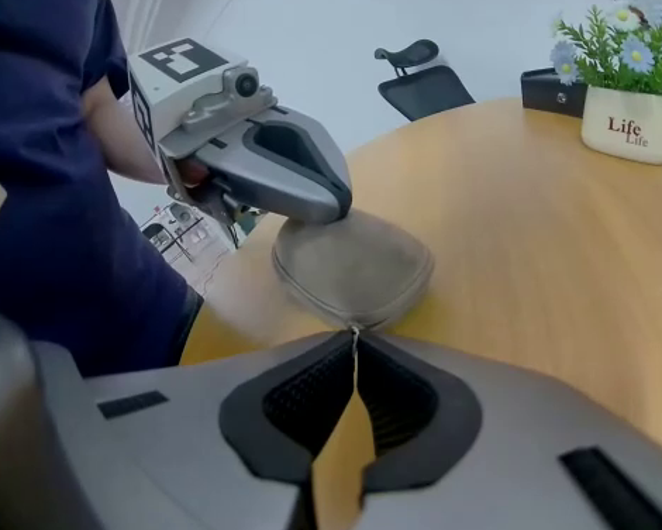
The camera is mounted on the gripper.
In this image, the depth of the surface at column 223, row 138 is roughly 0.123 m.
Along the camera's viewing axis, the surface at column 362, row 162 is 0.422 m out.
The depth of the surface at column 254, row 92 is 0.127 m.
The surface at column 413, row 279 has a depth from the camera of 0.118 m.
